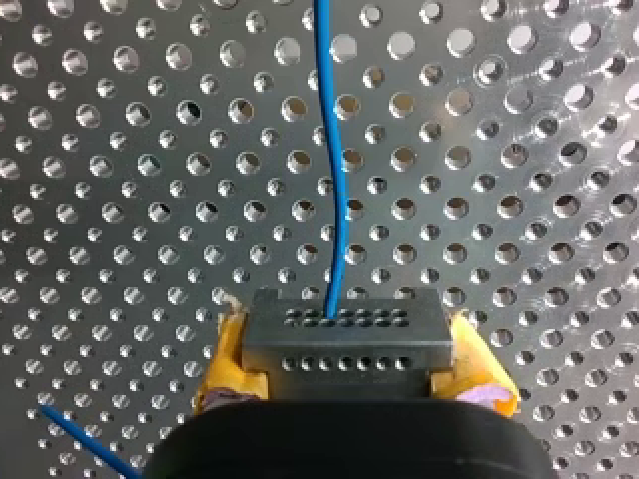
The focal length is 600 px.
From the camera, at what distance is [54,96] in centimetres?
23.6

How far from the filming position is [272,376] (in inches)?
4.71

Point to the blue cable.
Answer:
(338, 188)

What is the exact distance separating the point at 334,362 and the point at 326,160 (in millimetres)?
125

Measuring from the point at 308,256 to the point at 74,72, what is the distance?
0.113 metres

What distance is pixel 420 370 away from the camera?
11.8cm

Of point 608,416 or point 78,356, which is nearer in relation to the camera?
point 608,416

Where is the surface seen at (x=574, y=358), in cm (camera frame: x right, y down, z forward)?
(11.0, 5.1, 25.6)

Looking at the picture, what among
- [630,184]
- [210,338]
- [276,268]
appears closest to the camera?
[630,184]

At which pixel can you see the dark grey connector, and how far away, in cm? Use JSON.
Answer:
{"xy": [348, 338], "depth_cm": 11.8}

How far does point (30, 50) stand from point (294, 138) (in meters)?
0.102

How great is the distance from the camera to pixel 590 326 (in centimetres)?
24.5

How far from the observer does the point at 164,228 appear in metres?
0.253

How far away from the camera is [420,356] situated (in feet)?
0.384

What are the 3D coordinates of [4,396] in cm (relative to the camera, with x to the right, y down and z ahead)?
(-15.9, 7.9, 30.8)

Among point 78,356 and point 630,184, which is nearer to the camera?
point 630,184

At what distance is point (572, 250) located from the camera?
23.3 centimetres

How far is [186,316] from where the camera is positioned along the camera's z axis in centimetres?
27.1

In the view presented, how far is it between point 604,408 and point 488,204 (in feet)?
0.368
